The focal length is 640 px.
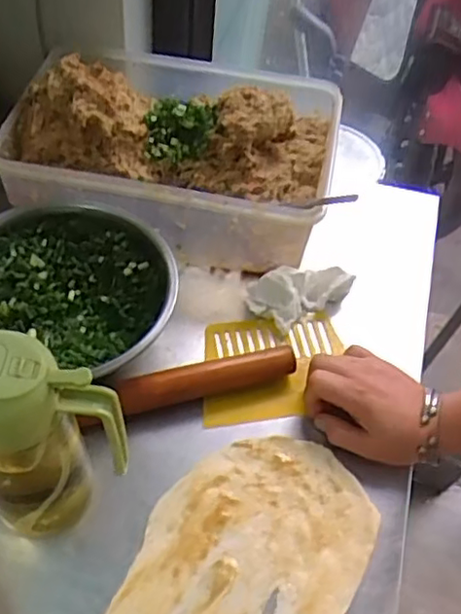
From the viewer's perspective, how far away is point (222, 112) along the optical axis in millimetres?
645

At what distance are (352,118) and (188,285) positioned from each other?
129.2 cm

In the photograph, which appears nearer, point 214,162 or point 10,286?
point 10,286

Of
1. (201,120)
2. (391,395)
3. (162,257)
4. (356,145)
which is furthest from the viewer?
(356,145)

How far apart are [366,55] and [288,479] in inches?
62.10

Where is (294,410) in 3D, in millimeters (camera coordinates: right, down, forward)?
(55, 90, 559)

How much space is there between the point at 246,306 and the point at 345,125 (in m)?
1.269

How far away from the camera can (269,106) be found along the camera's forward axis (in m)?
0.648

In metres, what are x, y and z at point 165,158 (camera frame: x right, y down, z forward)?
(-0.065, -0.148, 0.643)

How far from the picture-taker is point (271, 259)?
62.0 centimetres

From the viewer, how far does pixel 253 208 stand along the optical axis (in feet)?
1.852

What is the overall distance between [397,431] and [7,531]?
1.014 feet

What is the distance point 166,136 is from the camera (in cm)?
64.9

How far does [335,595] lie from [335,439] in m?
0.121

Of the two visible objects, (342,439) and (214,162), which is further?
(214,162)

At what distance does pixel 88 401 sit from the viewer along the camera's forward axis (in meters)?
0.375

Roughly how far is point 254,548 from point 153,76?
50.6 cm

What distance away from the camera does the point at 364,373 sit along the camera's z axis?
52.0 cm

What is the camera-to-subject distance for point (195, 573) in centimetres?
45.5

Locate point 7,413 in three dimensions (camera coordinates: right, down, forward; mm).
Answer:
(-124, 59, 344)

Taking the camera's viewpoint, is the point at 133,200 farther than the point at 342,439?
Yes

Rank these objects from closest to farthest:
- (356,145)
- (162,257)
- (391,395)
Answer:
(391,395), (162,257), (356,145)

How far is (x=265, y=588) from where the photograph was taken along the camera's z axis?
0.452 metres
